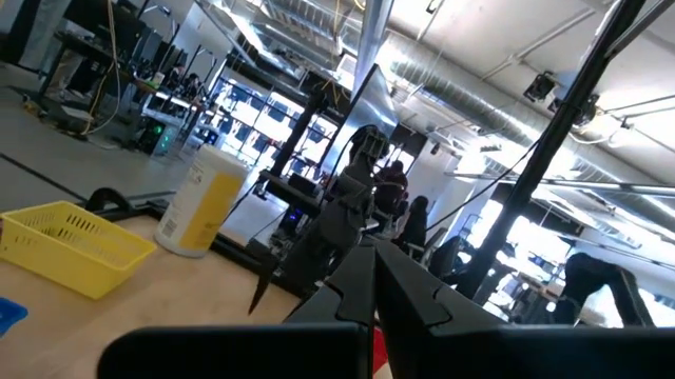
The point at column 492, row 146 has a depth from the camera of 4.956 metres.
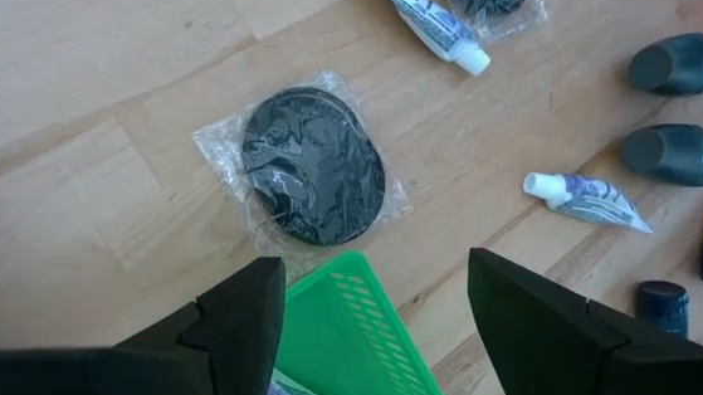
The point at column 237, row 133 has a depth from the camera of 0.235 metres.
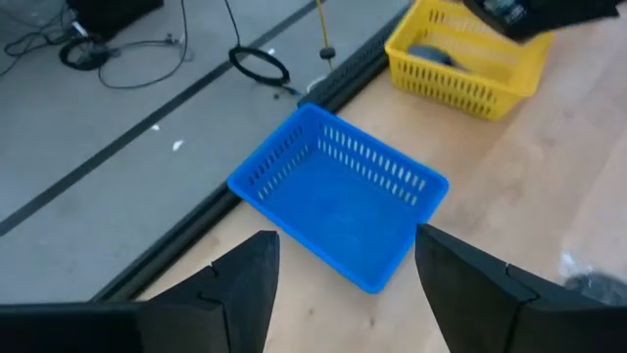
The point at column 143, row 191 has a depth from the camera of 1.322 metres.
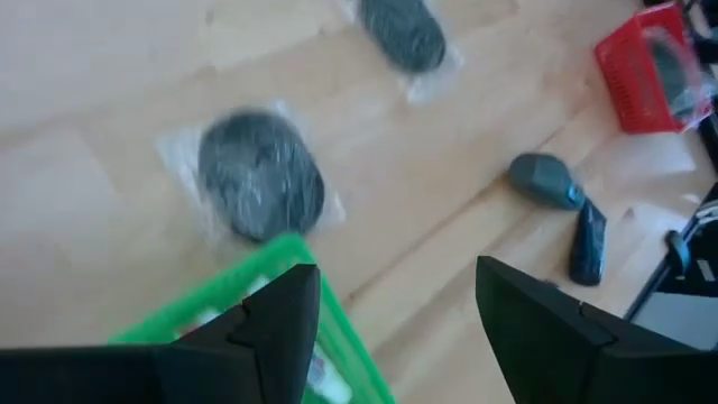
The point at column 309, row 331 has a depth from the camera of 0.091 metres.
